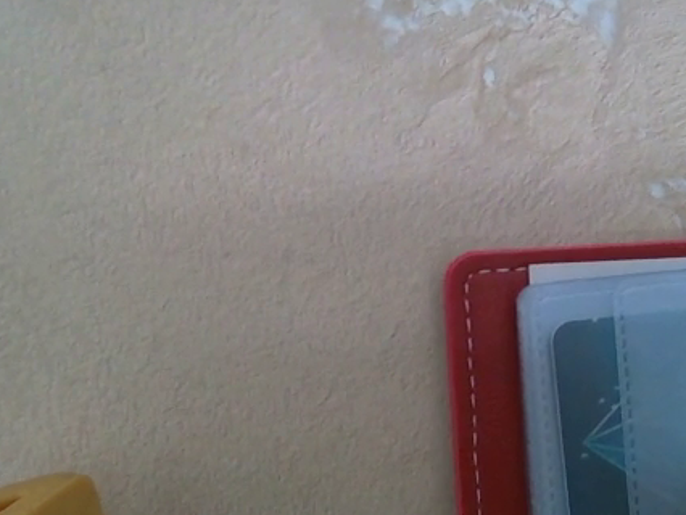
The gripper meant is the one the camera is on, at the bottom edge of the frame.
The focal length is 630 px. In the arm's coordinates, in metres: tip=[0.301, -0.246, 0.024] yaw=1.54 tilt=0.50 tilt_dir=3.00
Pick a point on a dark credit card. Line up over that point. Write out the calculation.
Dark credit card: at (593, 494)
Going straight down, the gripper lands at: (402, 476)
Offset right in the image ~ 0.028 m
Offset up in the image ~ 0.000 m
Image right, in the arm's axes = (cos(yaw), sin(yaw)) = (cos(1.54), sin(1.54)) = (0.031, 1.000)
Image up, in the arm's axes = (-sin(yaw), cos(yaw)) = (-1.000, 0.031)
Move = offset right * image right + offset up * image up = 0.028 * (0.031, 1.000) + 0.000 * (-1.000, 0.031) = (0.001, 0.028) m
New position = tip + move = (0.301, -0.246) + (0.001, 0.028) = (0.302, -0.218) m
Length of the move = sqrt(0.001**2 + 0.028**2) = 0.028 m
Lined up before moving (within 0.02 m)? 0.028 >= 0.02, so no
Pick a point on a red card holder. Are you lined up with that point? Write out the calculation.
Red card holder: at (488, 446)
Going straight down, the gripper lands at: (402, 476)
Offset right in the image ~ 0.014 m
Offset up in the image ~ 0.005 m
Image right, in the arm's axes = (cos(yaw), sin(yaw)) = (cos(1.54), sin(1.54)) = (0.031, 1.000)
Image up, in the arm's axes = (-sin(yaw), cos(yaw)) = (-1.000, 0.031)
Move = offset right * image right + offset up * image up = 0.014 * (0.031, 1.000) + 0.005 * (-1.000, 0.031) = (-0.005, 0.014) m
New position = tip + move = (0.301, -0.246) + (-0.005, 0.014) = (0.296, -0.232) m
Length of the move = sqrt((-0.005)**2 + 0.014**2) = 0.015 m
Lined up (within 0.02 m)? 0.015 < 0.02, so yes
